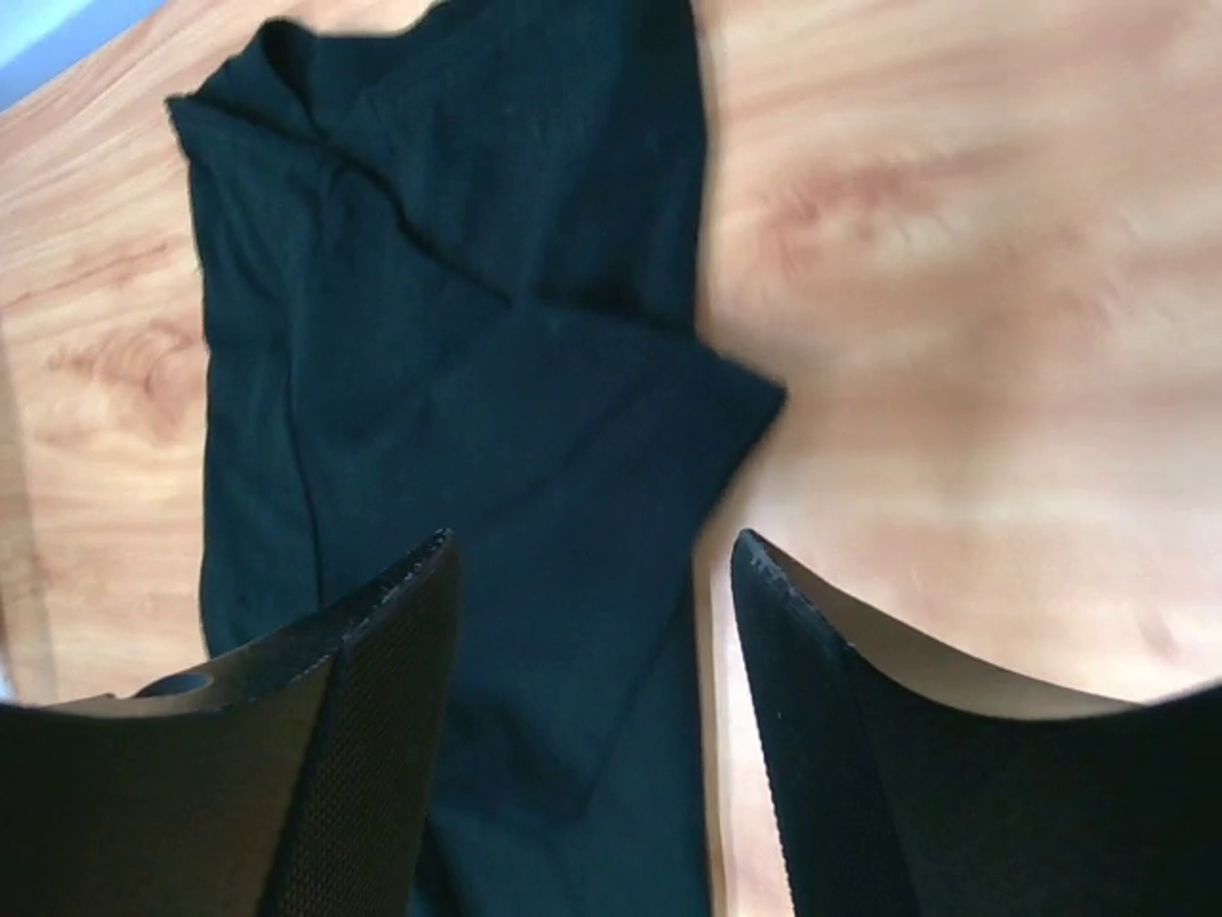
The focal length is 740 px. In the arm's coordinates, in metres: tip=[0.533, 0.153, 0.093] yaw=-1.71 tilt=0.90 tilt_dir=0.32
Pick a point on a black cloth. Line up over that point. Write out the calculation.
Black cloth: pixel (447, 211)
Spot straight below the gripper: (719, 509)
Error right in the picture ≈ -0.089 m
Error up in the picture ≈ 0.092 m
Picture right, in the arm's axes = (cos(yaw), sin(yaw)) = (cos(-1.71), sin(-1.71)) = (-0.139, -0.990)
Picture up, in the arm's axes = (-sin(yaw), cos(yaw)) = (0.990, -0.139)
Move = error right × picture right + error up × picture up = -0.089 × (-0.139, -0.990) + 0.092 × (0.990, -0.139) = (0.103, 0.075) m
Goal = tip + move = (0.533, 0.153) + (0.103, 0.075) = (0.636, 0.228) m
Length of the move = √(0.103² + 0.075²) = 0.127 m
Lined up before the move (within 0.02 m)? 0.127 ≥ 0.02, so no
